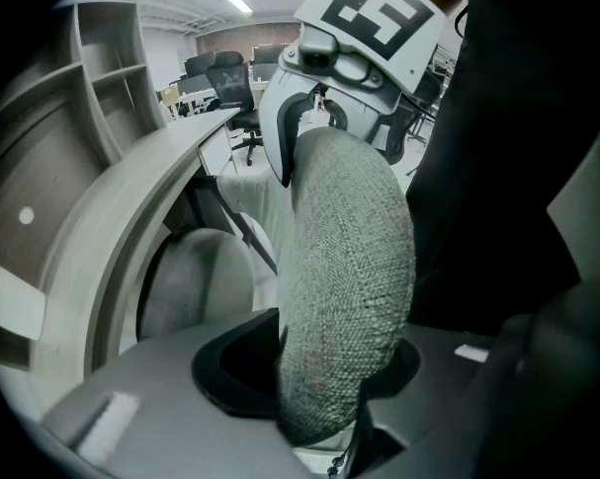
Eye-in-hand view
Input: How much extra distance from the camera does the spot at (175, 307) have compared with the spot at (287, 172)?
Output: 6.9 in
Input: How much extra distance from the camera does the spot at (212, 276) have compared with the spot at (278, 137)?
Output: 10.3 in
Input: How much extra distance from the camera does the spot at (227, 122) have compared with the spot at (172, 297)?
Output: 34.5 in
Input: How far is the spot at (172, 297) from the spot at (175, 307)?
Output: 1.2 in
Input: How far does the camera sit from the spot at (256, 170)?
Output: 59.0 in
